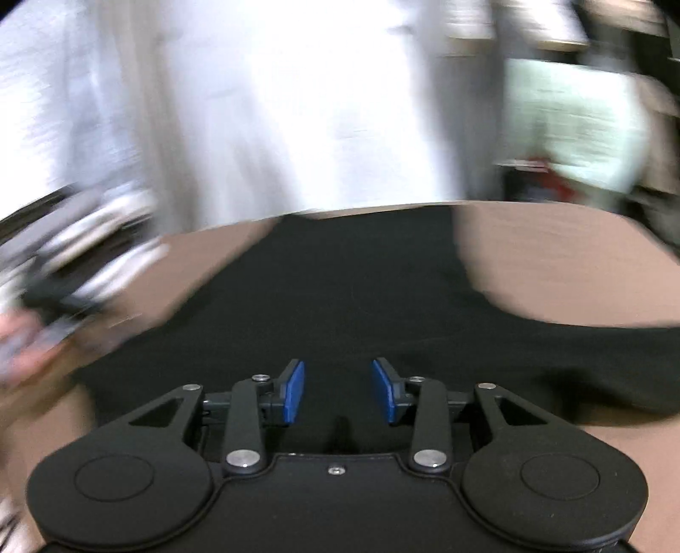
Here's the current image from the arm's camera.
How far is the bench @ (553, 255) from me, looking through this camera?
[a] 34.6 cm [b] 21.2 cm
[a]
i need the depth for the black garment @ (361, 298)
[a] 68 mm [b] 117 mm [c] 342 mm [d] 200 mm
[c]
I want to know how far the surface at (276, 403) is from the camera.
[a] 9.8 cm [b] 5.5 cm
[a]
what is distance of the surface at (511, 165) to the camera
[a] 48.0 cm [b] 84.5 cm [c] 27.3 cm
[b]
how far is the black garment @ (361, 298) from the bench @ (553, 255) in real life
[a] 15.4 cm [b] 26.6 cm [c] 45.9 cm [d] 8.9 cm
[b]
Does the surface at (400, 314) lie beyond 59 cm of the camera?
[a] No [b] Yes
[a]
